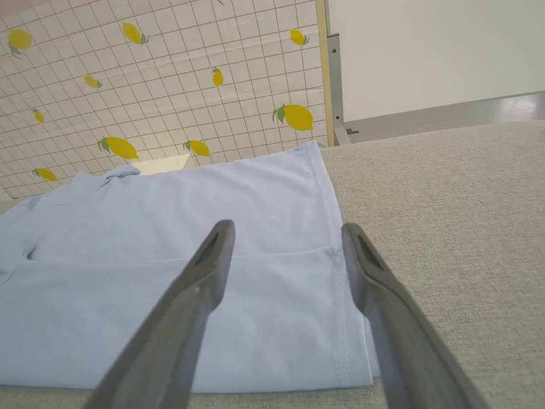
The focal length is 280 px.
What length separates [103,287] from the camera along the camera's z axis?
0.25 metres

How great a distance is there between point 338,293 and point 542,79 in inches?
48.22

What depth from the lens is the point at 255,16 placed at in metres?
0.68

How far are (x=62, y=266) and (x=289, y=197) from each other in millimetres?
243

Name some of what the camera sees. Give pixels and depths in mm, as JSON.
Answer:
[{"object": "garment", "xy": [170, 227], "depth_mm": 300}]

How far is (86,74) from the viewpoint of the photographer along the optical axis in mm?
789

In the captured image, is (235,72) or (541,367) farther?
(235,72)

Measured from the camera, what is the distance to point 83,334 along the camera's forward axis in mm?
218

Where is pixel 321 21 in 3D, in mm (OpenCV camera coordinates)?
(123, -454, 685)

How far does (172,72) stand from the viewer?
77.9cm

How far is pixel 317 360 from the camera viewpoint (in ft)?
0.56

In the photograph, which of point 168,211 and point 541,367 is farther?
point 168,211

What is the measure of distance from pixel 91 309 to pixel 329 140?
2.578ft

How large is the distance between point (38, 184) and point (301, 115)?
1023 millimetres

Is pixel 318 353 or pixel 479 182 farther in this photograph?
pixel 479 182

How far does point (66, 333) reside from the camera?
8.76 inches

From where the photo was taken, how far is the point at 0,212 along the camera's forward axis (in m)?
0.44

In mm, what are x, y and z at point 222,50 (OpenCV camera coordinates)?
(-131, -407, 737)
